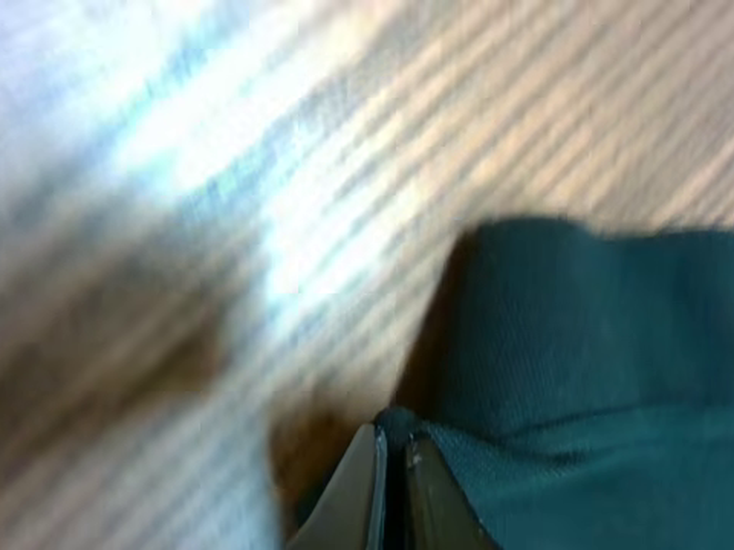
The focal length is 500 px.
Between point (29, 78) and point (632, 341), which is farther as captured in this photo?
point (632, 341)

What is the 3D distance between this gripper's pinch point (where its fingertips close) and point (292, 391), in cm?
3.9

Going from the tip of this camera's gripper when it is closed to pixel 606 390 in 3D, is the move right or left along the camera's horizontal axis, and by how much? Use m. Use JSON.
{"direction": "right", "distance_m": 0.063}

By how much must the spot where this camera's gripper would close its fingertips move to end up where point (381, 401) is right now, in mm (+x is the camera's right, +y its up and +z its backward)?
(-1, 0, -40)

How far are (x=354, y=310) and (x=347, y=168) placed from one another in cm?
3.7

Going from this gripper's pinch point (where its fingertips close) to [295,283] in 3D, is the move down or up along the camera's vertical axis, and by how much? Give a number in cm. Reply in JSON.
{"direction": "up", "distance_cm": 3.2}

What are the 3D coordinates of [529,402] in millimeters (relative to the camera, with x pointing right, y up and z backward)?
(43, -33, -127)

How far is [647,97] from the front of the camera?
16.6 cm

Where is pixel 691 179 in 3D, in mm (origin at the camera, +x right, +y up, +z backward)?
(121, 36, -176)

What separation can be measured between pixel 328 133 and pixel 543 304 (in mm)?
72

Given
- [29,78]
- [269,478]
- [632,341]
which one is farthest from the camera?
[632,341]

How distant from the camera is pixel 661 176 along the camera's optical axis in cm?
17.0

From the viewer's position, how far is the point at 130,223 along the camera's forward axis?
0.363 ft

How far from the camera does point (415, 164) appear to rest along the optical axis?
0.135m

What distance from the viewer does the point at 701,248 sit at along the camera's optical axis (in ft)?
0.539

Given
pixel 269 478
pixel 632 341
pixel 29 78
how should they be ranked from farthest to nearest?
pixel 632 341
pixel 269 478
pixel 29 78

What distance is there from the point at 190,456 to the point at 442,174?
0.314 feet

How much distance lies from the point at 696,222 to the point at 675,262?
32 mm

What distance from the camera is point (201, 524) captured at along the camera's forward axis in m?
0.119

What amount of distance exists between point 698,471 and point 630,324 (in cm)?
5.7

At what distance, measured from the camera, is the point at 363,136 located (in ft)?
0.422

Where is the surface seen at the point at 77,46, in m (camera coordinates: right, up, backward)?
(-0.059, 0.047, -0.105)

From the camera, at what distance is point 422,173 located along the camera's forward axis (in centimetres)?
13.6

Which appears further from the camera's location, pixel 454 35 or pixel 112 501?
pixel 454 35

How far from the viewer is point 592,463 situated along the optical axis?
0.455 feet

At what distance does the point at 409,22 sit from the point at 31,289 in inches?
4.32

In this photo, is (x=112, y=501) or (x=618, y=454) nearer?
(x=112, y=501)
